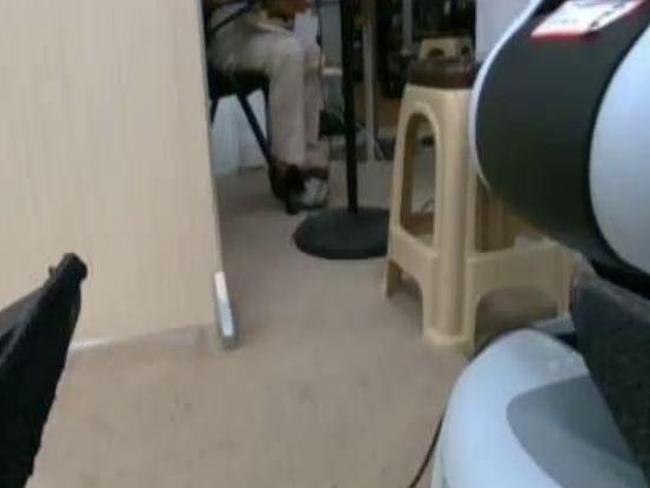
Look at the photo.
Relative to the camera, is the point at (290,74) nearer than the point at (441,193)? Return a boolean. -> False
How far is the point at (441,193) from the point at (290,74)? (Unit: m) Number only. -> 0.90
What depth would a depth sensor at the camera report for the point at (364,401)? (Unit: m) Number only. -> 1.10
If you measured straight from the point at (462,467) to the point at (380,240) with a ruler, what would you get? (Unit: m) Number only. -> 1.23
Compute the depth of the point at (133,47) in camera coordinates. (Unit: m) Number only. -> 1.28
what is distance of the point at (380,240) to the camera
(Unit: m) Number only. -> 1.80
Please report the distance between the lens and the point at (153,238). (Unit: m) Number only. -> 1.36
